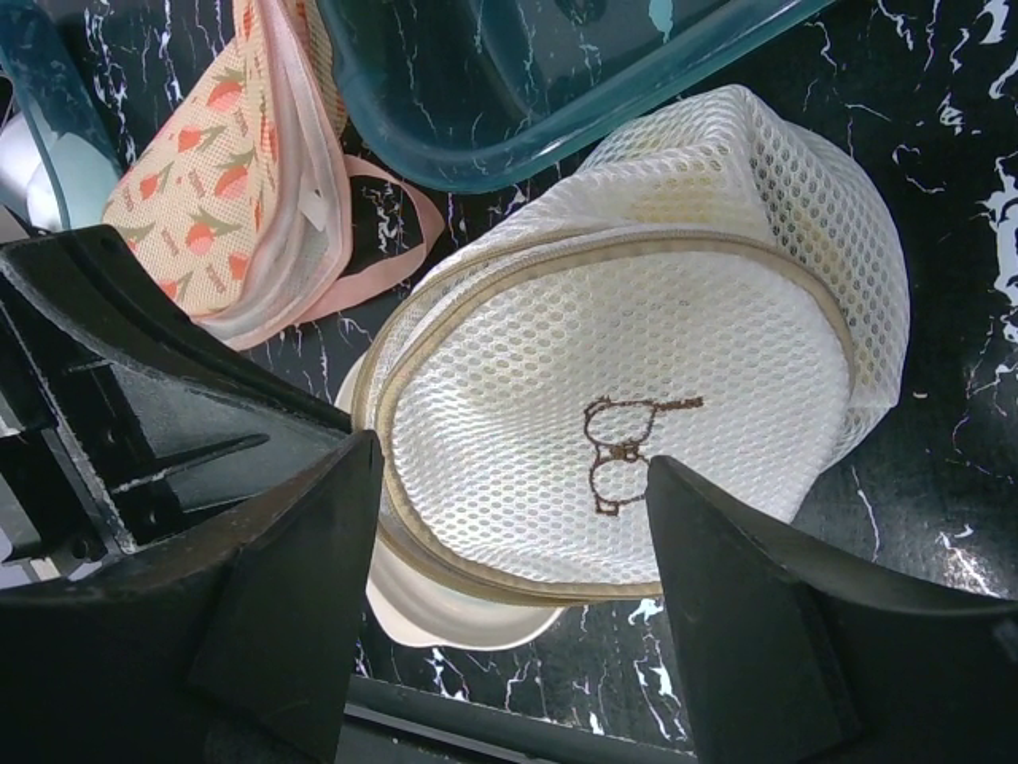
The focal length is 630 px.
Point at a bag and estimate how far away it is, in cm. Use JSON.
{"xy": [231, 207], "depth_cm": 39.5}
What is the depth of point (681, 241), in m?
0.156
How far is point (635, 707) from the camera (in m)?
0.329
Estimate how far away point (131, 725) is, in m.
0.058
